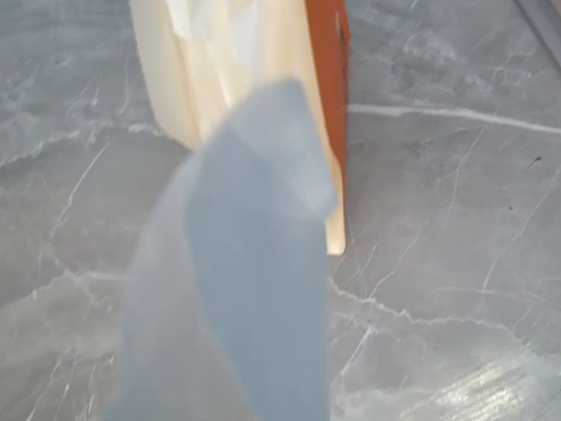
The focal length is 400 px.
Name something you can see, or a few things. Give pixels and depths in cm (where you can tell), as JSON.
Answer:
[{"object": "orange filter pack", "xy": [245, 17], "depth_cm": 13.6}, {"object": "thin white coffee filter", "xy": [219, 323]}]

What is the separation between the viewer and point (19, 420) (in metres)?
0.246

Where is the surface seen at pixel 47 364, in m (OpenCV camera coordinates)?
(-0.135, 0.086, 0.249)

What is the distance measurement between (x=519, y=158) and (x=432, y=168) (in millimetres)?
49

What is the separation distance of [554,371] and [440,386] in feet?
0.202

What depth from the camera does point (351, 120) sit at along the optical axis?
23.6 cm

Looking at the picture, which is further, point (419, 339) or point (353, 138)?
point (353, 138)

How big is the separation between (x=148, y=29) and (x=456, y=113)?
16.7 cm

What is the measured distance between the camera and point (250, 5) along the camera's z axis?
0.440ft

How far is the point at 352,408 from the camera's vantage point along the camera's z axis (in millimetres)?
209

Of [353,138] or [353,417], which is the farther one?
[353,138]

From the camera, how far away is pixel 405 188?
0.223m

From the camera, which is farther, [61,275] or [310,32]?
[61,275]

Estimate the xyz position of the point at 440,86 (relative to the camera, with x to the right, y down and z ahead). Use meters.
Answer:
(0.096, -0.069, 0.229)

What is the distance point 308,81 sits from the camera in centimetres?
13.6

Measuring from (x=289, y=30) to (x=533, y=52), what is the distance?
173mm

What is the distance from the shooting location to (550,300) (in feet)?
0.645

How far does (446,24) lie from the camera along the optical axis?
23.4cm
